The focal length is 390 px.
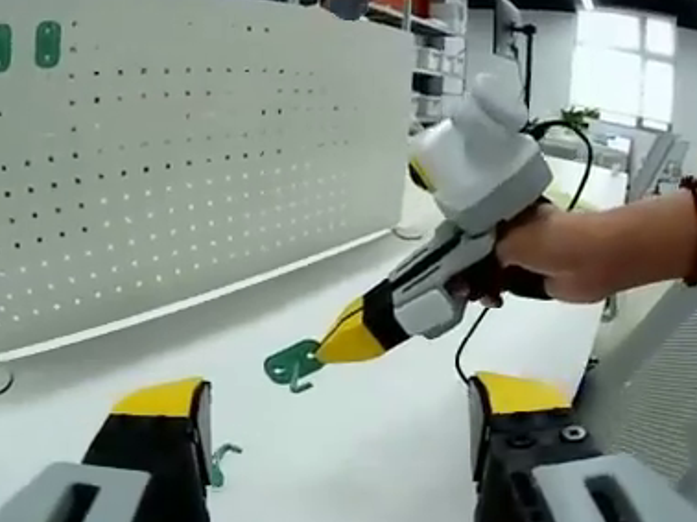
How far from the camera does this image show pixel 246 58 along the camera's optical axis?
399 mm

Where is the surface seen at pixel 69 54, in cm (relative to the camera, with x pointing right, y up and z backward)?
(-26.1, 18.1, -25.4)

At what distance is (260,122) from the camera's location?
1.471ft

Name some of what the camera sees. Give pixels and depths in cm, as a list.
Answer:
- white table (342, 486): 25.9 cm
- green hook (292, 362): 25.6 cm
- white pegboard (155, 172): 37.3 cm

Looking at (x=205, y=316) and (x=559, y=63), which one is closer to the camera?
(x=205, y=316)

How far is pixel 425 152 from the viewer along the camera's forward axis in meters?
0.211

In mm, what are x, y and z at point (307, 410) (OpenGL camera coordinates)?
(-35, -135, -330)

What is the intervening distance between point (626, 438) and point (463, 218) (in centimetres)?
23.9

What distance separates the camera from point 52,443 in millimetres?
233

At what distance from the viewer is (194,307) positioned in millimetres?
464

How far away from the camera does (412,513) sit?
23.7 centimetres

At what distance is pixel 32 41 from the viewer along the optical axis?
0.221 m

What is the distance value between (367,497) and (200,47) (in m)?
0.451

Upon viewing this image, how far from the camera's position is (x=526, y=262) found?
211 millimetres

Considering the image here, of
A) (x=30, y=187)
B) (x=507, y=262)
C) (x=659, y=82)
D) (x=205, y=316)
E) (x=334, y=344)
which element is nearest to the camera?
(x=507, y=262)

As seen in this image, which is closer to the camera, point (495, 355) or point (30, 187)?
point (30, 187)

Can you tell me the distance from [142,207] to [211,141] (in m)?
0.109

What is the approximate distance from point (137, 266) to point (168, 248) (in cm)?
4.4
